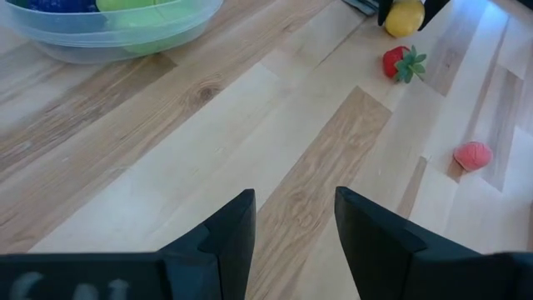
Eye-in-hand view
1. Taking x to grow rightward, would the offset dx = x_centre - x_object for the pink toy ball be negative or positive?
negative
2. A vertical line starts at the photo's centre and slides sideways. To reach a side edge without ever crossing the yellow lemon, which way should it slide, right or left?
left
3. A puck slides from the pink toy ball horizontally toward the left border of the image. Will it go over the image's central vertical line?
yes
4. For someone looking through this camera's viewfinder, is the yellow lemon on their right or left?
right
